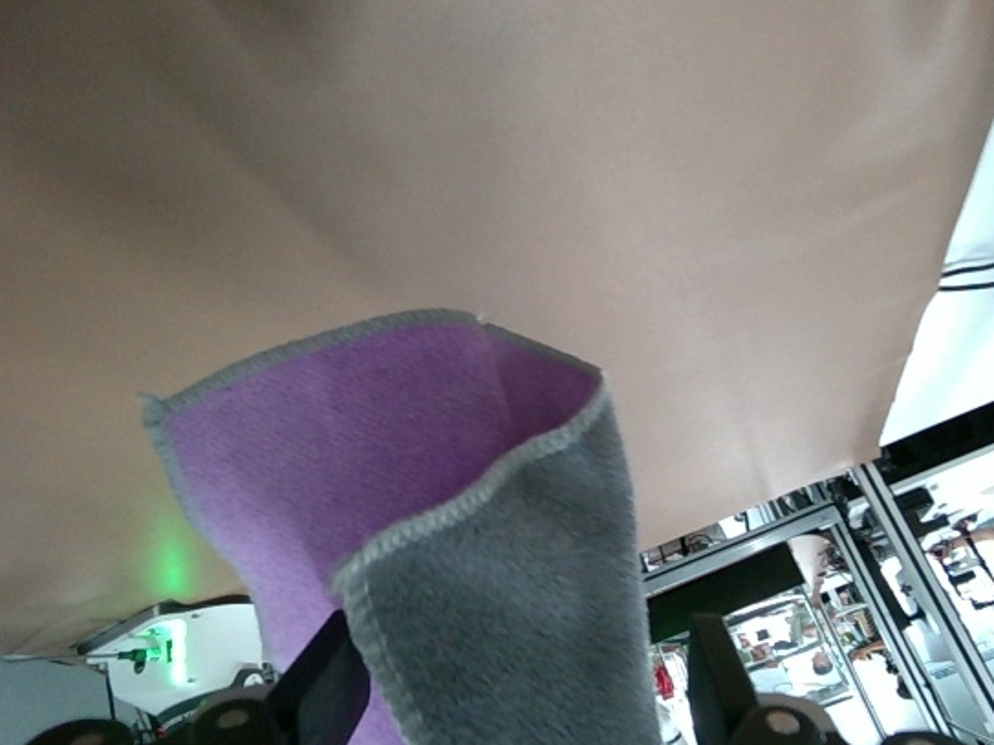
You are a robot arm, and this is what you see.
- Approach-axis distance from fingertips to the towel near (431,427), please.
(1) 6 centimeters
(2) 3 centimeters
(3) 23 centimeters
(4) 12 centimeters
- (2) 3 centimeters
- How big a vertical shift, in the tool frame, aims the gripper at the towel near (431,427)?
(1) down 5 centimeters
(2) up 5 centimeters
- (2) up 5 centimeters
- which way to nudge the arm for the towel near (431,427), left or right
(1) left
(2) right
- (1) left
